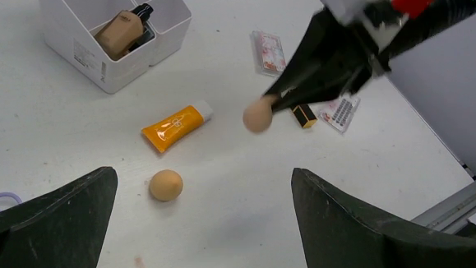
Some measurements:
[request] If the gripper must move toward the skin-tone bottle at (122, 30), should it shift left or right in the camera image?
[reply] left
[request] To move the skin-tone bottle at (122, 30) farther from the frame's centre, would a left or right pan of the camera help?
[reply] right
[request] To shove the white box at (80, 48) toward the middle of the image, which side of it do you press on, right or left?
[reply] left
